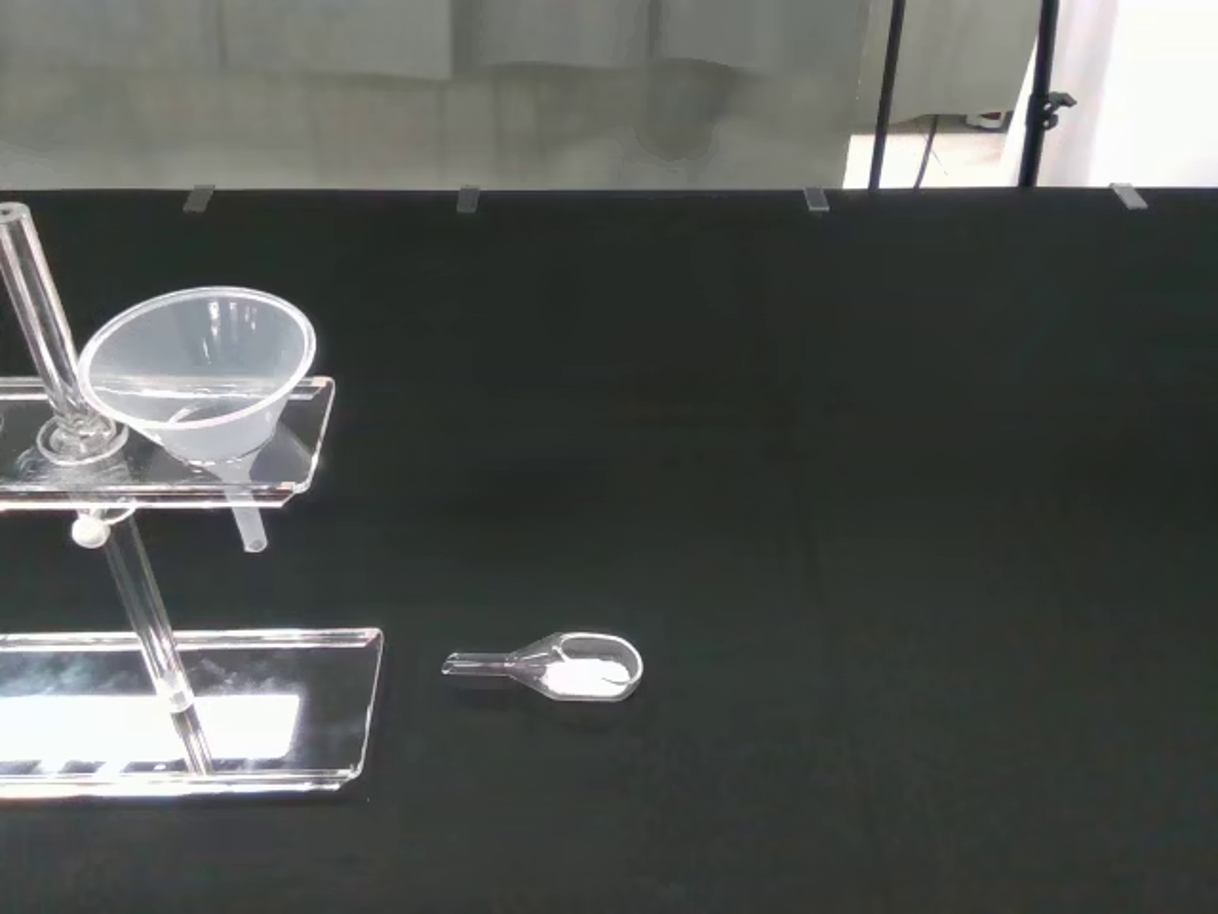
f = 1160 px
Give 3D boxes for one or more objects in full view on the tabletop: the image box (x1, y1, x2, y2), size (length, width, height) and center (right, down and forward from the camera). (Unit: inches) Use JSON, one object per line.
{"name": "clear plastic scoop", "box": [442, 632, 643, 701], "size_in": [4.1, 1.1, 0.7], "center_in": [-1.4, 4.4, 24.5]}

